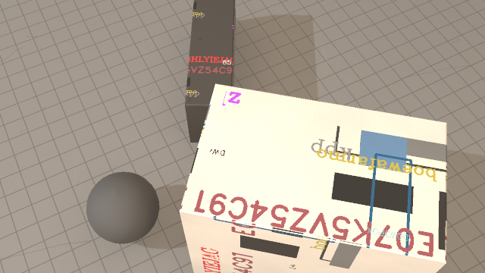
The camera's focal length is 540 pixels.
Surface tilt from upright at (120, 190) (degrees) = 83
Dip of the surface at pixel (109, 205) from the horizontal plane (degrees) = 22
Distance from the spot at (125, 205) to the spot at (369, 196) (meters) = 0.137
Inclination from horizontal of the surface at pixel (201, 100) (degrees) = 1
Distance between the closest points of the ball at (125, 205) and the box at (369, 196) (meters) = 0.027
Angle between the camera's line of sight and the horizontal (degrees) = 59
